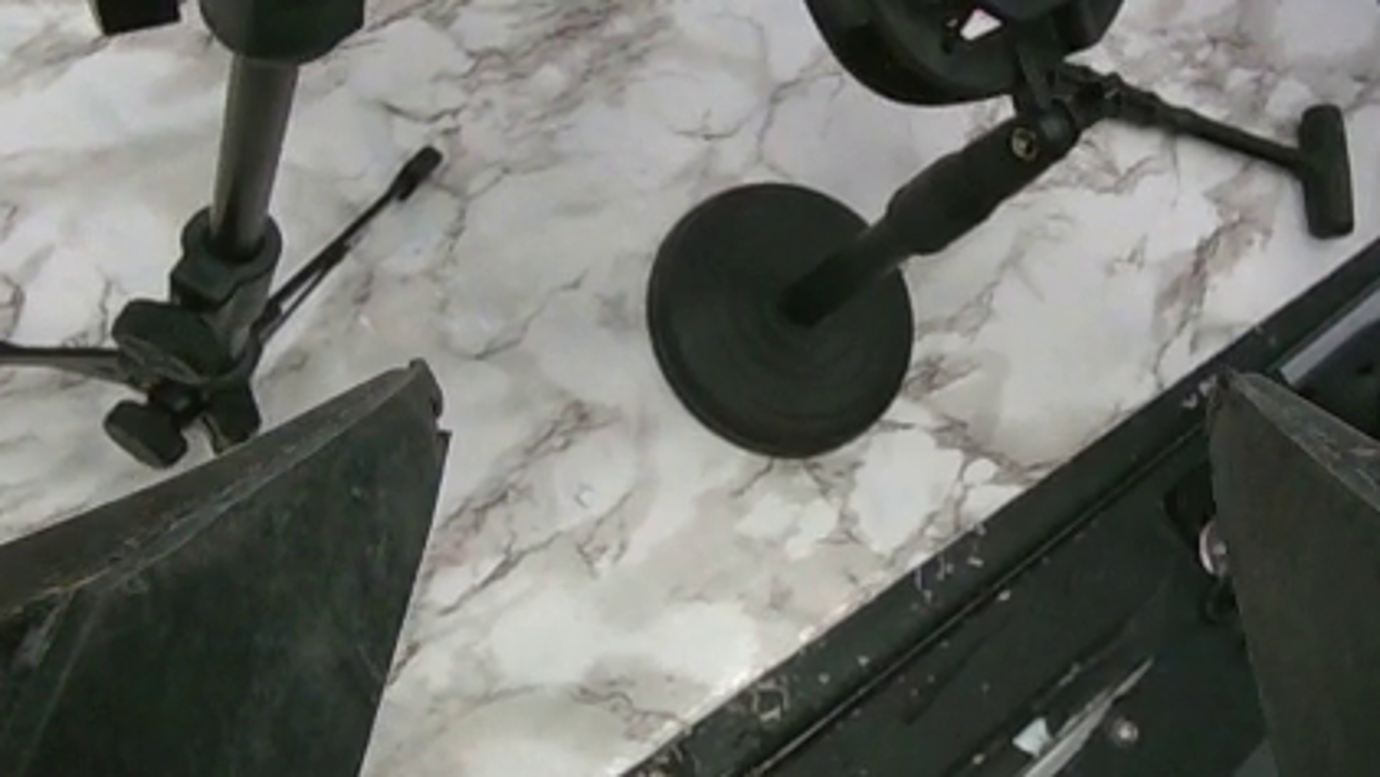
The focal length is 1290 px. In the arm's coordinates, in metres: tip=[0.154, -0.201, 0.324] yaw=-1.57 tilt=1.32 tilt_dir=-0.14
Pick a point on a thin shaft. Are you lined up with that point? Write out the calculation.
Thin shaft: pixel (237, 211)
Where the gripper would land if it went straight down: (386, 654)
Gap right in the picture ≈ -0.065 m
Gap up in the picture ≈ 0.063 m
Picture right, in the arm's axes = (cos(yaw), sin(yaw)) = (cos(-1.57), sin(-1.57)) = (0.001, -1.000)
Picture up, in the arm's axes = (-sin(yaw), cos(yaw)) = (1.000, 0.001)
Move = gap right · picture right + gap up · picture up = -0.065 · (0.001, -1.000) + 0.063 · (1.000, 0.001) = (0.063, 0.065) m
Target = tip + move = (0.154, -0.201) + (0.063, 0.065) = (0.217, -0.136) m
Length of the move = √(0.063² + 0.065²) = 0.091 m
Lined up (within 0.02 m)? 0.091 ≥ 0.02, so no
